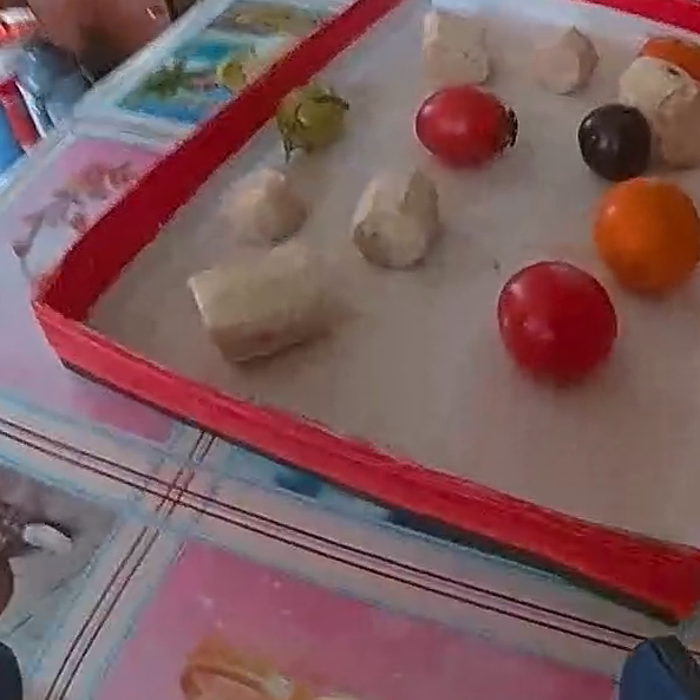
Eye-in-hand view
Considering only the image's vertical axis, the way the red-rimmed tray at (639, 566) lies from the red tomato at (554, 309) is down.
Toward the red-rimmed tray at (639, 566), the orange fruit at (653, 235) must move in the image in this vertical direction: down.
